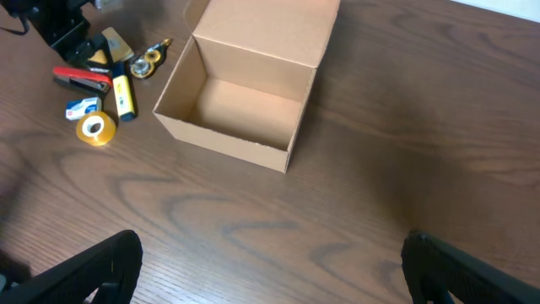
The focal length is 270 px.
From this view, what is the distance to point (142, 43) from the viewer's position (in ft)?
1.71

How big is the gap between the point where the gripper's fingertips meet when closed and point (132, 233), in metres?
0.05

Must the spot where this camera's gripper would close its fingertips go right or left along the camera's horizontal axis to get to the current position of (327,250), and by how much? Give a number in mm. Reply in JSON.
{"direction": "right", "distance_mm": 88}

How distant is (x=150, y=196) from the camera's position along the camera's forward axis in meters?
0.43

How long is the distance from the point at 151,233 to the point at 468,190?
1.615ft

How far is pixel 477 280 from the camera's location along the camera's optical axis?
0.06m

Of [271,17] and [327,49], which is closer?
[271,17]

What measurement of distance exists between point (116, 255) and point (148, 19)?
576 millimetres

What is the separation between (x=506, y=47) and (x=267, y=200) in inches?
20.96

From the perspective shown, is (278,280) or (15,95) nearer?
(278,280)

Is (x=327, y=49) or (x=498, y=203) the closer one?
(x=498, y=203)

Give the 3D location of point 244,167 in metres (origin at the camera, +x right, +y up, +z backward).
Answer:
(-0.037, -0.027, -0.439)

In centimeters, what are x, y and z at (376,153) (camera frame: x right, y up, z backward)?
(17.8, -0.4, -44.6)

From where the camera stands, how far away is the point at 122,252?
0.282 feet

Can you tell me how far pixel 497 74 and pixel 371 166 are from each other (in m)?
0.30

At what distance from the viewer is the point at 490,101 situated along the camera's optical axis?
0.47 m

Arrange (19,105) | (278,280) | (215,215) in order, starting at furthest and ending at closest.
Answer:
(19,105)
(215,215)
(278,280)

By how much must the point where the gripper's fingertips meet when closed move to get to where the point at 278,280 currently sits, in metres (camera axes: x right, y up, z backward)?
(0.016, -0.149, -0.290)

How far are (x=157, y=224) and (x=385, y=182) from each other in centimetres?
35.7

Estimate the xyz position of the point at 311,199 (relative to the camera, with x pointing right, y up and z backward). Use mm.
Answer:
(68, -76, -422)

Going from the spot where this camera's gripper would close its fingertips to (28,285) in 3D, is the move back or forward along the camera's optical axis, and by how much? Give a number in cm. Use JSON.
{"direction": "back", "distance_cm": 3.5}

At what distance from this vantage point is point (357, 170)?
0.44 metres

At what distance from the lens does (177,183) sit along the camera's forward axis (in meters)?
0.43

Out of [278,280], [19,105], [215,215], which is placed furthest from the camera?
[19,105]

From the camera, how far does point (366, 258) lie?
394mm

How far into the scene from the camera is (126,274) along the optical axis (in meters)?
0.09

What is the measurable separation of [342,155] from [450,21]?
0.37m
